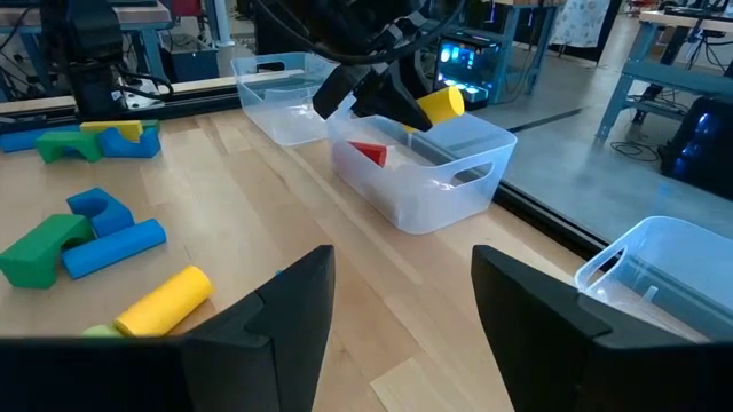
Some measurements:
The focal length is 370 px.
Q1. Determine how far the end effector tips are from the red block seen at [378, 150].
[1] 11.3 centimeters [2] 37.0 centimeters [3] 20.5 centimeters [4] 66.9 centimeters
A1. 2

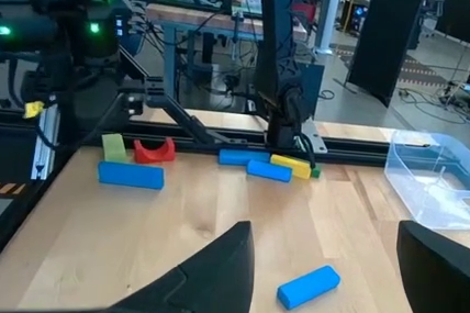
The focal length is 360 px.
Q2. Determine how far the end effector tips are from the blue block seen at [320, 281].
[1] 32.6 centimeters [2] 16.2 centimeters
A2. 1

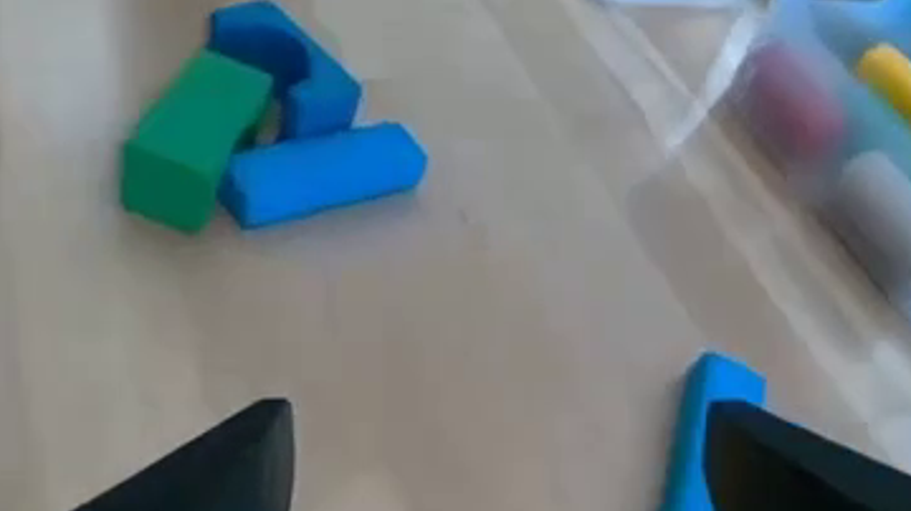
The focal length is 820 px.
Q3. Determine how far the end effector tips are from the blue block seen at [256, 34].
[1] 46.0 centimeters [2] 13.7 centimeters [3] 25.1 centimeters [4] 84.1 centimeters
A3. 3

